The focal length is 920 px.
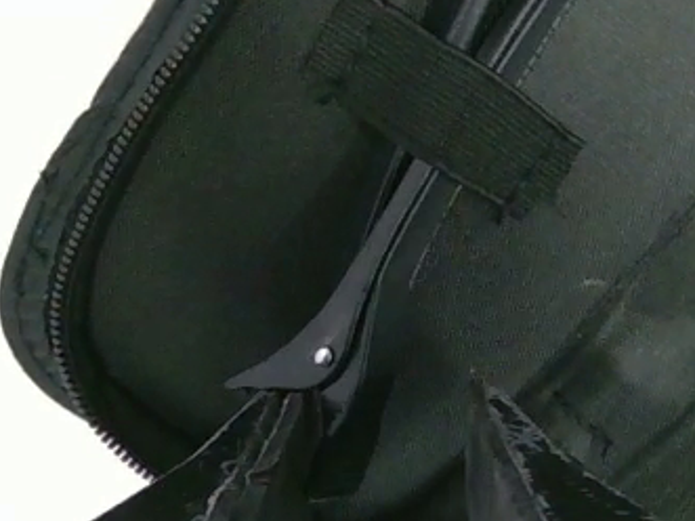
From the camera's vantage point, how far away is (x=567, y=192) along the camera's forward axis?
14.7 centimetres

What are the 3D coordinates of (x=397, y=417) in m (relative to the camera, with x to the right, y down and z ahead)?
(0.009, 0.029, 0.163)

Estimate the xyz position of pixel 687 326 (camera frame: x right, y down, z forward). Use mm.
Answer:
(56, 11, 145)

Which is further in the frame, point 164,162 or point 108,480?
point 108,480

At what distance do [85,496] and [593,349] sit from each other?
10.7 centimetres

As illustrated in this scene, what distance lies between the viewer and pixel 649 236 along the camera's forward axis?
145 millimetres

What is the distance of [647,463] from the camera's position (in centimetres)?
15.1

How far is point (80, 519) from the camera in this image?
7.36 inches

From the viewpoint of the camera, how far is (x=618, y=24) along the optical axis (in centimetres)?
13.9

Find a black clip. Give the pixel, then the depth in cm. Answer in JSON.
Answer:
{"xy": [418, 200], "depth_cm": 15.1}

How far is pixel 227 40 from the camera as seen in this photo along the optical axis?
0.152 m

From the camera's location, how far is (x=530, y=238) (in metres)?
0.150

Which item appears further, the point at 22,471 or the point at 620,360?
the point at 22,471

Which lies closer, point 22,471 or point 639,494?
point 639,494

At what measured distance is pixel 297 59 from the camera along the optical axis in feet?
0.496

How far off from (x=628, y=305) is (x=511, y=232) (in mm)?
24

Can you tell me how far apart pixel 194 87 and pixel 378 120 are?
0.032 m

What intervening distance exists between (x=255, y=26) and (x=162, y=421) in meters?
0.077
